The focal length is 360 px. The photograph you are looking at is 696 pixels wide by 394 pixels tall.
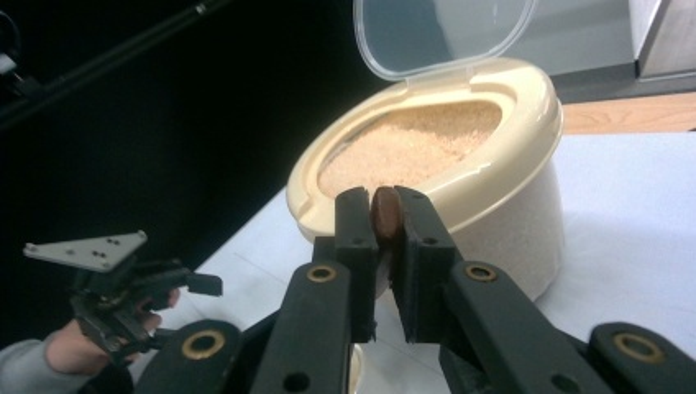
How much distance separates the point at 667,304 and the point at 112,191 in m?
1.195

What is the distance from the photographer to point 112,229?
3.404ft

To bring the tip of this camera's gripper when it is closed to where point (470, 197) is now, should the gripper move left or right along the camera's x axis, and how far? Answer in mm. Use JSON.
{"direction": "right", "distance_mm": 54}

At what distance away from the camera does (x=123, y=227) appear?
3.469ft

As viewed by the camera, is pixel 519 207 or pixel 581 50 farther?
pixel 581 50

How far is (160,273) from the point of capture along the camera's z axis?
15.53 inches

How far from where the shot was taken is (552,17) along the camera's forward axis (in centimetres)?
153.5

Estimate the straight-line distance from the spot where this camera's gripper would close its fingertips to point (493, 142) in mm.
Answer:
113

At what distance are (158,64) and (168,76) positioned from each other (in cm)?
4.0

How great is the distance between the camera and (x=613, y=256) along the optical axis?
268 mm

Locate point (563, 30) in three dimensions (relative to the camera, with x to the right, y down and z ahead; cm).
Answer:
(94.6, -72.6, 154.7)

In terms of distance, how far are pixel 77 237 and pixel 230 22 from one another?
814mm

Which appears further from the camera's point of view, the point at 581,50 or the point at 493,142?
the point at 581,50

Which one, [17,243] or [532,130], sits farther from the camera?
[17,243]

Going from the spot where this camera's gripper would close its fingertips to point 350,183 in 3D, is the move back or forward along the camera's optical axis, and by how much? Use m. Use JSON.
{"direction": "forward", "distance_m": 0.135}

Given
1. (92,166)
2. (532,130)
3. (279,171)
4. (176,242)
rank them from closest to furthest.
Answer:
(532,130) → (92,166) → (176,242) → (279,171)

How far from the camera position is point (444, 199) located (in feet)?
0.598

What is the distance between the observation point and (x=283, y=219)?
57.3 cm

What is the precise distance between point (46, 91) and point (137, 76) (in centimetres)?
21.7

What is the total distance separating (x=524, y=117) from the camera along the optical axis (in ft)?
0.654

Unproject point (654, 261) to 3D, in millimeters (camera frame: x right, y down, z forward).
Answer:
(218, 46, 251)

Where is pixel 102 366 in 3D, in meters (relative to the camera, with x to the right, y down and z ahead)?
(-0.259, 0.181, 0.375)

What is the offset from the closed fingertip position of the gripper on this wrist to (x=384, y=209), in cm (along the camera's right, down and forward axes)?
(0.1, -0.3, -1.6)

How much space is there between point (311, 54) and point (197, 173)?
0.641 m

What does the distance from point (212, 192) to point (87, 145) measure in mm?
376

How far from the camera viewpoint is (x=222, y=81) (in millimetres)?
1200

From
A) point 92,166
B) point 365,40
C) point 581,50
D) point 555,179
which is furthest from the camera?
point 581,50
